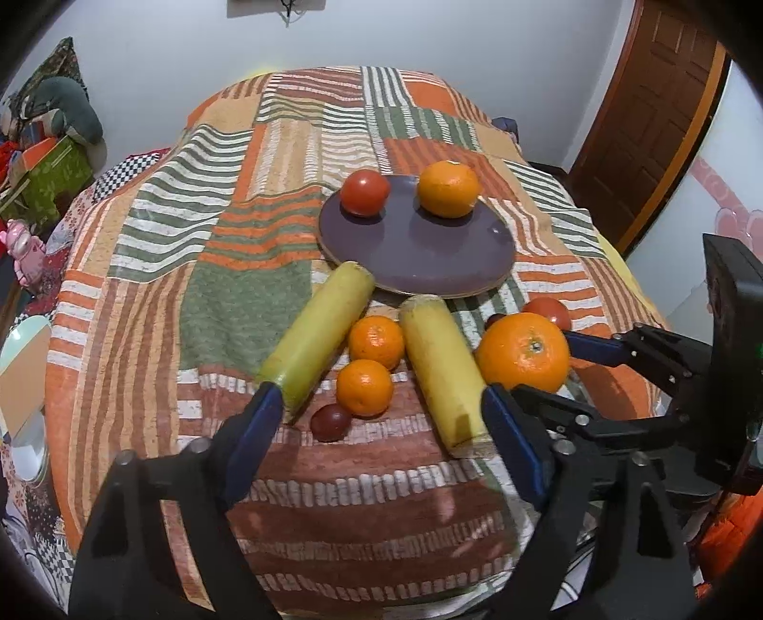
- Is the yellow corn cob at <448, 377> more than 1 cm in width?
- yes
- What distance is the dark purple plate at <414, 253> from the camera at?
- 26.5 cm
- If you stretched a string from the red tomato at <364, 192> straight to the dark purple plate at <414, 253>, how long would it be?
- 7.5 cm
